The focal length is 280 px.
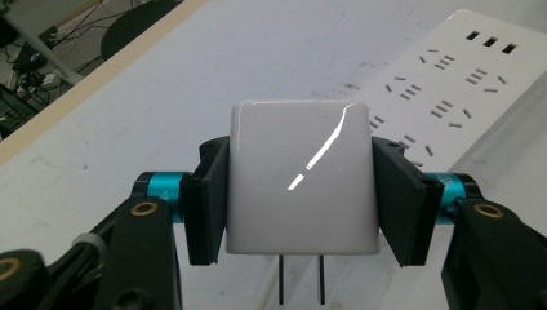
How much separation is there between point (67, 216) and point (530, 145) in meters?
0.374

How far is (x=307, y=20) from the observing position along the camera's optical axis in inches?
13.16

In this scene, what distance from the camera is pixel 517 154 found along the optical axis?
199mm

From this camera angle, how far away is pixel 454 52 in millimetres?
224

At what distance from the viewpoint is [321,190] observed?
0.259ft

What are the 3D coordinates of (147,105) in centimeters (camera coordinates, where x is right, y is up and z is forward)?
(-13.7, 5.4, 30.4)

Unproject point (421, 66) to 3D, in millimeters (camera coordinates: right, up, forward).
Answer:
(117, 70, 222)

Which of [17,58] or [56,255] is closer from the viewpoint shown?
[56,255]

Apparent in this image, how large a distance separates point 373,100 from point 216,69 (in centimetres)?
18.3

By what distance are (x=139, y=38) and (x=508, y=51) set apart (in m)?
0.439

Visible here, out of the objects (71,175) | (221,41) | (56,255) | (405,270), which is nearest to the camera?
(405,270)

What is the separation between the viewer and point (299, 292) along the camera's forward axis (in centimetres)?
17.7

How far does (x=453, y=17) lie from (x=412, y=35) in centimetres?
4.4

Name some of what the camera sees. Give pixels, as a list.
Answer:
- white plug adapter (299,175)

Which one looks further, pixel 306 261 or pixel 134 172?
pixel 134 172

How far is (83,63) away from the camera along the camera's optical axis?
65.32 inches

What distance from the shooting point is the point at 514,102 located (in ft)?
0.619

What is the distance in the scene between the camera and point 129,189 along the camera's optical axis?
247mm
